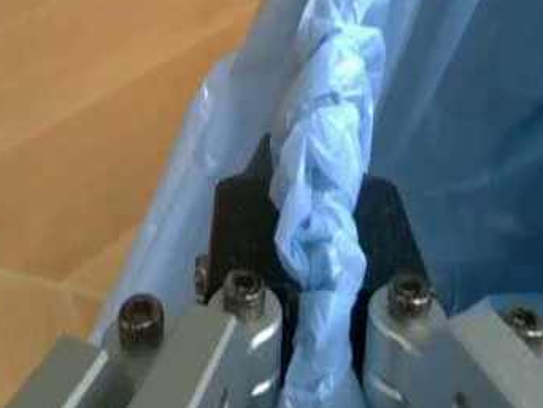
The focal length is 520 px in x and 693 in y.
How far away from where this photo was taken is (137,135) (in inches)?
21.54

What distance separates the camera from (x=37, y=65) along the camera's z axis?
57.4 centimetres

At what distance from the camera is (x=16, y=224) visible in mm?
482

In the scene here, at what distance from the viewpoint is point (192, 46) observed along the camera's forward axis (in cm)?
61.7

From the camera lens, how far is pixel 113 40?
606 mm

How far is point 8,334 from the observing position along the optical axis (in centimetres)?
43.6

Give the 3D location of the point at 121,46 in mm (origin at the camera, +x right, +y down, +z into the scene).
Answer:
(-180, -141, 602)

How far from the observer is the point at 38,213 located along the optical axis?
490 mm

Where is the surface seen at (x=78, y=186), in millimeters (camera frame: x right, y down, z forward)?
(-194, -13, 509)

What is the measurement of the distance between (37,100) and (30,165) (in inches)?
2.73

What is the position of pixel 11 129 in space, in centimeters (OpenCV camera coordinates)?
(-27.5, -5.9, 53.0)

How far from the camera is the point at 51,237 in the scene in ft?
1.580

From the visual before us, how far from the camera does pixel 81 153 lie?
52.8 centimetres

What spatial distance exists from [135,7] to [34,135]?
188mm
